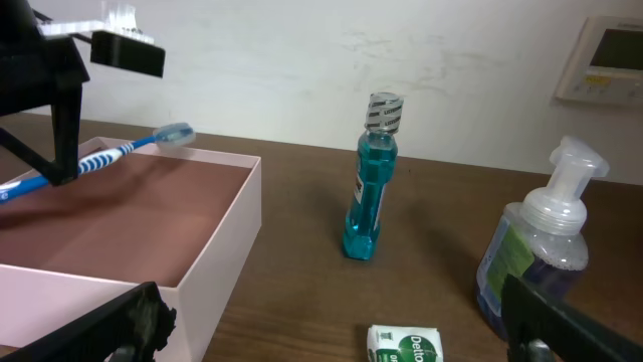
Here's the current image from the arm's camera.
<question>Turn this photo upside down. Is the blue bottle at (376, 145) then to the left or right of the gripper?</question>
<answer>Left.</answer>
<question>If a tag for the gripper must sit beside it facing the blue bottle at (376, 145), should it go on the gripper's left or right side?</question>
<answer>Right.</answer>
<question>Going to the soap bar and then back again, does the gripper move leftward first, in the camera's view?</question>
<answer>No.</answer>
